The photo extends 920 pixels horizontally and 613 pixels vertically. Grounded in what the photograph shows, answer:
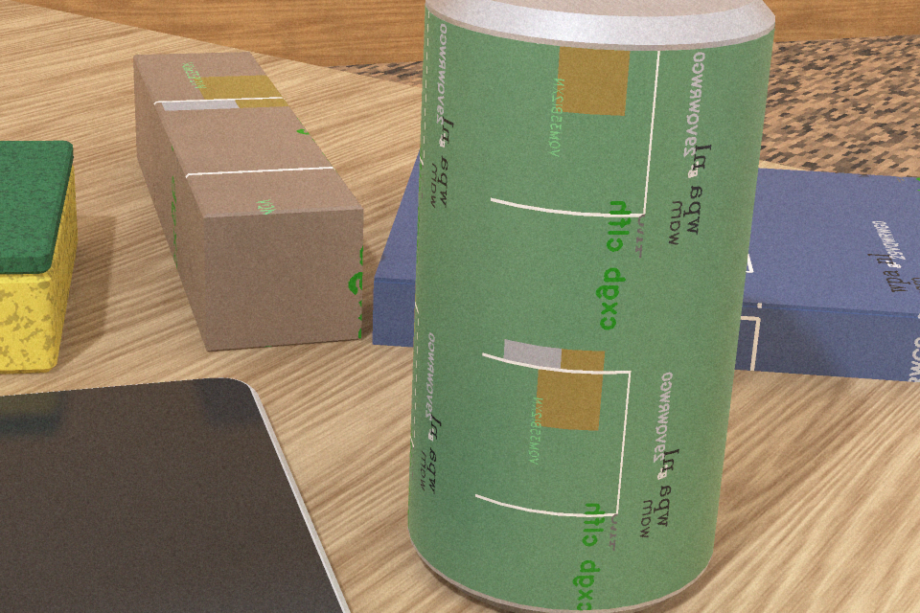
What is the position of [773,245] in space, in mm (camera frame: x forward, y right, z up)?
(471, 94, 18)

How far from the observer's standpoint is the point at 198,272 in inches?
17.06

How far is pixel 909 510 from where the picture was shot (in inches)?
14.38

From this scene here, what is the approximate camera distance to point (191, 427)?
0.371 meters

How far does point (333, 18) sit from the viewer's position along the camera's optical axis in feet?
10.468

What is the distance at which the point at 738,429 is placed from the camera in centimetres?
40.0

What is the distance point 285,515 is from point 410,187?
0.636 ft

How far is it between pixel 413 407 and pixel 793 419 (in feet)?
0.413

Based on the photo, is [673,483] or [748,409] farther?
[748,409]

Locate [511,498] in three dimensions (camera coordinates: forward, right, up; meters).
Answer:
(0.305, 0.010, -0.037)

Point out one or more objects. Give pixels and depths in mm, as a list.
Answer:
- can (580, 291): 286 mm

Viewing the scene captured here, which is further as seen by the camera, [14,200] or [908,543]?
[14,200]

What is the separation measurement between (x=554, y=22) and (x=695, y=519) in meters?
0.107

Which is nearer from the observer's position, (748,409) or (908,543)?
(908,543)

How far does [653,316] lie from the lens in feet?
0.951

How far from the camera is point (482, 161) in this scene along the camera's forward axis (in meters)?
0.285

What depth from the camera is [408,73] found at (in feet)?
10.494

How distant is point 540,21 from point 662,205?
3.9 cm
